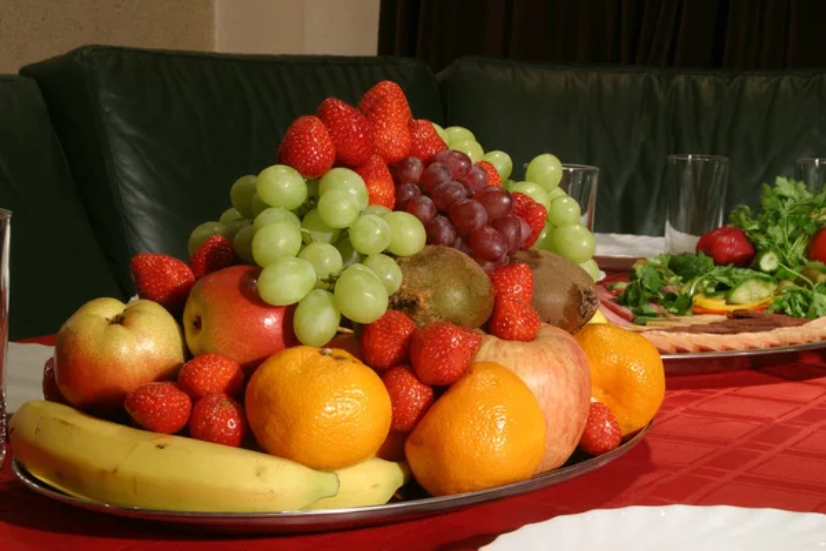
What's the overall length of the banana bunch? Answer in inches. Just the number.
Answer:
7.3
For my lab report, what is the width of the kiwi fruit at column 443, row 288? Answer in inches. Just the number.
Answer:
2.0
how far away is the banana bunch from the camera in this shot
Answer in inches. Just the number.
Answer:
31.4
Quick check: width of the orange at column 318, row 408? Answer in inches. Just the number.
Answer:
2.8
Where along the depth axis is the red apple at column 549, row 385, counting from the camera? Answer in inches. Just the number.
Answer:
34.4
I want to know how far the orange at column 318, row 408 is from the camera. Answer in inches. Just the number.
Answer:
32.1
